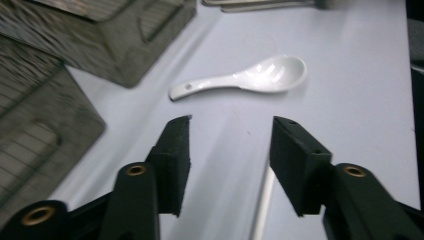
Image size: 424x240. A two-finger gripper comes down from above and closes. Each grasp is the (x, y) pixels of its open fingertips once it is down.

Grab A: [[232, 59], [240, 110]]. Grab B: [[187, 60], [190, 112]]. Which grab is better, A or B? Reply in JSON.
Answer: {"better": "A", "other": "off_balance"}

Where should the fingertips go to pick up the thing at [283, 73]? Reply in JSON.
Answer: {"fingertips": [[233, 66], [238, 101]]}

